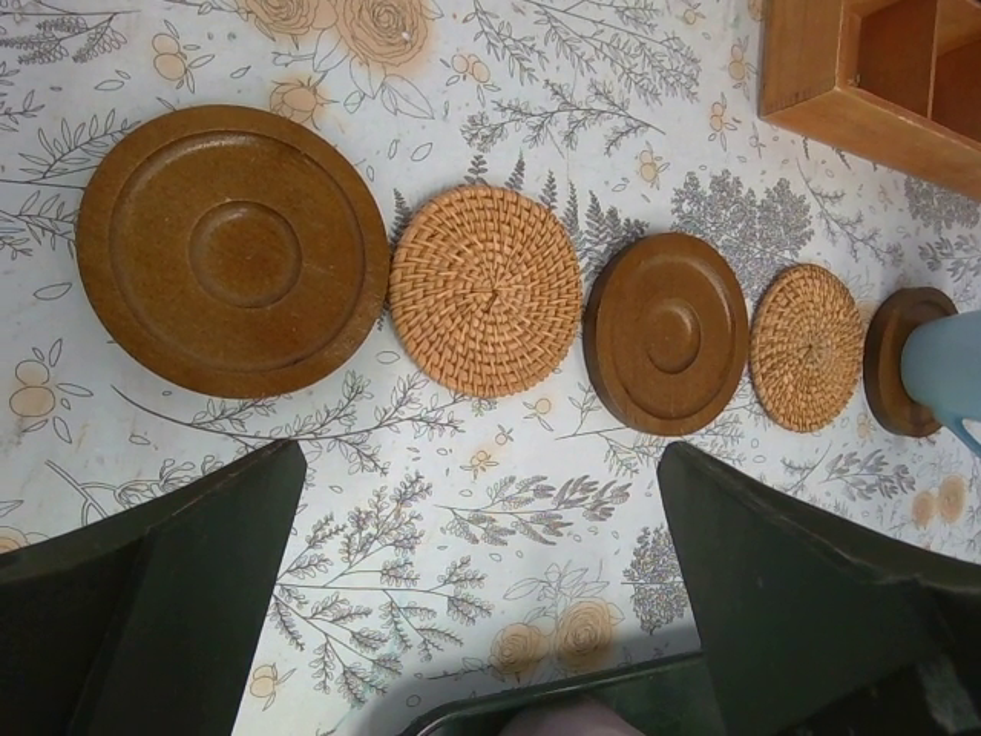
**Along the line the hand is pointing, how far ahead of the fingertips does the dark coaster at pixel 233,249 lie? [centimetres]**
about 10.0 cm

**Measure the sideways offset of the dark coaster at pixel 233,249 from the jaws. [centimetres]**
left 9.5 cm

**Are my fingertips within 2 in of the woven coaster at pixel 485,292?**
no

